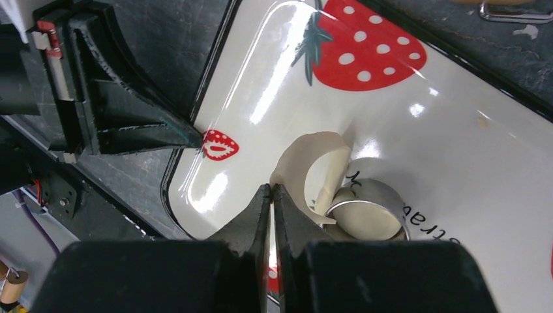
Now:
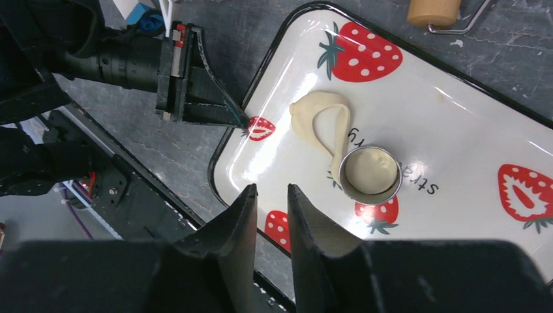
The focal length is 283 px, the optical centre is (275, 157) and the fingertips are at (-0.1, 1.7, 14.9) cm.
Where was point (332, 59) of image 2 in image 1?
[313, 52]
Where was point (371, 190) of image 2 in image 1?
[367, 237]
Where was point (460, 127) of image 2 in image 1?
[504, 166]
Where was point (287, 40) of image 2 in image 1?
[243, 20]
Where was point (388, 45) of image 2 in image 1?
[403, 37]
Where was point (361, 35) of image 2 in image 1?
[359, 17]
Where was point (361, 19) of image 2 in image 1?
out of view
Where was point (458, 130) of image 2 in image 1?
[501, 172]
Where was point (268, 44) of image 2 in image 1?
[217, 23]
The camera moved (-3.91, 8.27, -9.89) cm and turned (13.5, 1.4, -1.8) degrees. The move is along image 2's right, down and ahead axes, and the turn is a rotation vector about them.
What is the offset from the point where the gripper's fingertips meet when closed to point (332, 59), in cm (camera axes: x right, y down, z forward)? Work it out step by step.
In image 1: (313, 52)
Lens distortion: small
With the camera's turn undone = (313, 52) rotated by (-13.5, -1.4, 1.8) degrees = (306, 124)
Shift in y = 124 - 59 = 65 px
Pixels from centre = 124 - 157 = -33 px
Depth = (focal length · move down - pixels from centre · move ahead) / shift = (283 · 8.27 - (-33) · (-9.89)) / 65 = (2340.41 - 326.37) / 65 = 2014.04 / 65 = 31.0 cm
Right of the camera ≈ 6.3 cm
Down from the camera ≈ -10.9 cm
Offset = (right, down, depth) - fingertips = (6.3, -10.9, 31.0) - (-0.1, 1.7, 14.9) = (6.4, -12.6, 16.1) cm
Between the fingers? no
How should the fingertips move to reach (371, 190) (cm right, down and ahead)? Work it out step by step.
In image 1: (367, 237)
Lens distortion: small
With the camera's turn undone = (367, 237) rotated by (-13.5, -1.4, 1.8) degrees = (365, 318)
Shift in y = 318 - 190 = 128 px
Pixels from centre = 318 - 157 = 161 px
Depth = (focal length · move down - pixels from centre · move ahead) / shift = (283 · 8.27 - 161 · (-9.89)) / 128 = (2340.41 - (-1592.29)) / 128 = 3932.7 / 128 = 30.7 cm
Right of the camera = (x - centre x) · depth / focal length = (371 - 275) · 30.7 / 283 = 10.4 cm
Down from the camera = (y - centre y) · depth / focal length = (190 - 157) · 30.7 / 283 = 3.6 cm
Offset = (right, down, depth) - fingertips = (10.4, 3.6, 30.7) - (-0.1, 1.7, 14.9) = (10.5, 1.9, 15.8) cm
Between the fingers? no
